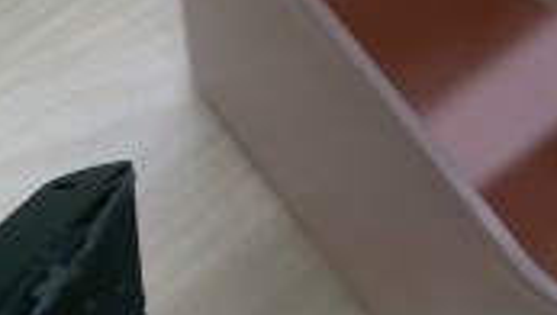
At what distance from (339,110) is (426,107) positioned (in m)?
0.120

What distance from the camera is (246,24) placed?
0.171 m

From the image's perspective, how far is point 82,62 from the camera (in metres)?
0.262

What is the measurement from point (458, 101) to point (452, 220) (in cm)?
14.1

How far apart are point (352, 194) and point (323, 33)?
0.055 m

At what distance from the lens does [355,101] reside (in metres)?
0.140

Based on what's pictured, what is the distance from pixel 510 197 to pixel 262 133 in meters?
0.100

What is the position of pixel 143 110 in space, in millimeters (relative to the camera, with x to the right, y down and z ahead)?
(-48, -17, 256)

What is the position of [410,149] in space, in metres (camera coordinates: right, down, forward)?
(0.025, -0.002, 0.132)

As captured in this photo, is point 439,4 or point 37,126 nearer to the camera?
point 37,126

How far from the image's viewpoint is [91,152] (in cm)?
25.0

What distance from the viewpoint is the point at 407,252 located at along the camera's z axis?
0.169 metres

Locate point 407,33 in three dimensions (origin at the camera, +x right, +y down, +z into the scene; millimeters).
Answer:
(52, -49, 273)

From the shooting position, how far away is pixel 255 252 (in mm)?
241

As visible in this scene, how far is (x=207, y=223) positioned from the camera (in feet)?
0.799

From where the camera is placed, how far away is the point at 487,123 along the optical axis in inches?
10.39

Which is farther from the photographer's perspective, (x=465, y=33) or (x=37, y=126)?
(x=465, y=33)

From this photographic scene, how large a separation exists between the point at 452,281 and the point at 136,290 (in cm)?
8.3

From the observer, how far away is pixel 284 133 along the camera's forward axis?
0.649 ft

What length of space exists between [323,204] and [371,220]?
31 mm
